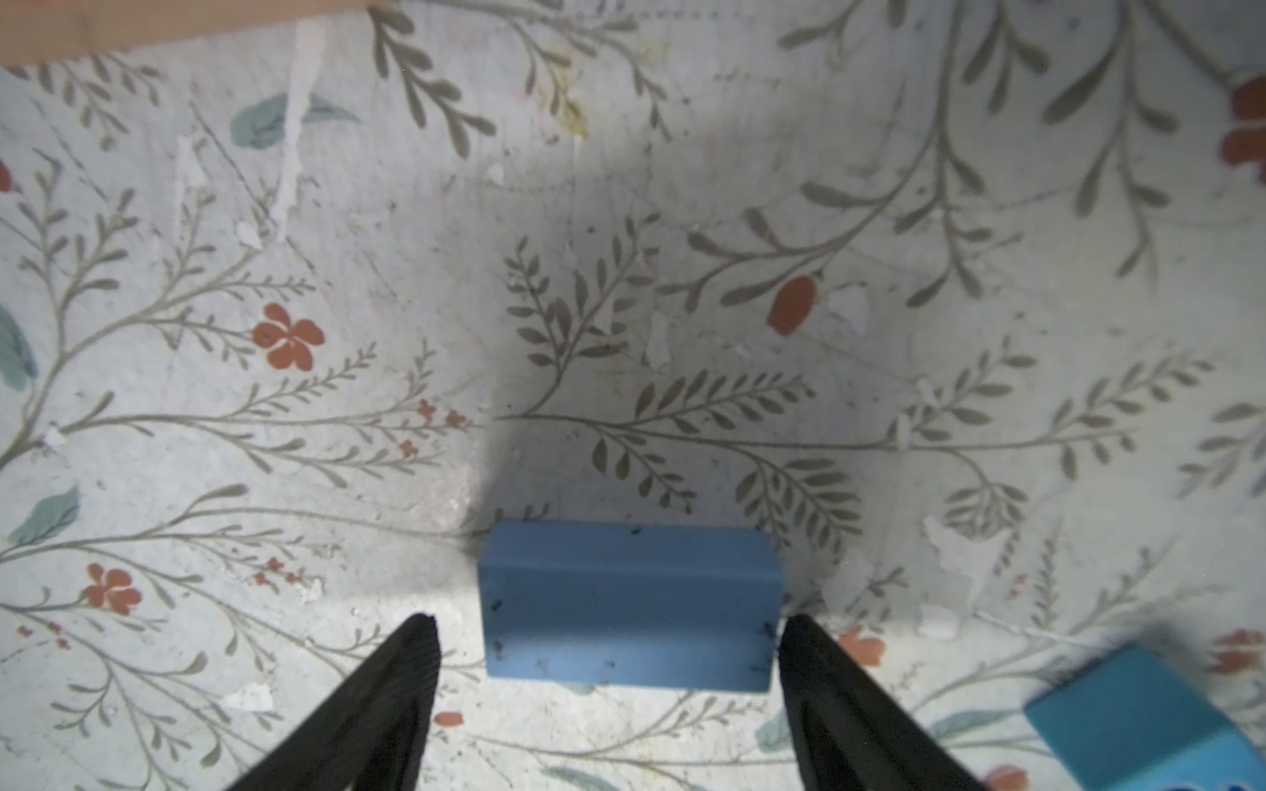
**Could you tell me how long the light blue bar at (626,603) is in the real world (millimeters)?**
60 millimeters.

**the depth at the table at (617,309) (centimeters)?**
8.7 centimeters.

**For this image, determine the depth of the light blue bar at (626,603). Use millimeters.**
88 millimeters.

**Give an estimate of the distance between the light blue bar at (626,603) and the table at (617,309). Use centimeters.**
5.5 centimeters.

